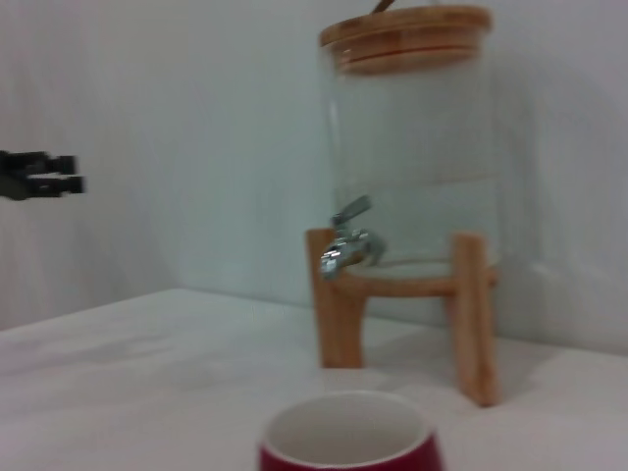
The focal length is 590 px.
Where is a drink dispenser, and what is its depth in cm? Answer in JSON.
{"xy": [406, 71], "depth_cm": 48.5}
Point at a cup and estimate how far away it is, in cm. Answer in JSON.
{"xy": [321, 442], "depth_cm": 31.3}
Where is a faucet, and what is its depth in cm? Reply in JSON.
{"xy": [354, 245], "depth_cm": 50.3}
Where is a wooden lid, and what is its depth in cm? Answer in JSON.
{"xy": [413, 19], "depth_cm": 46.8}
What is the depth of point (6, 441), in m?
0.49
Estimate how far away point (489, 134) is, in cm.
52.7
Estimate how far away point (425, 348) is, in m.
0.65
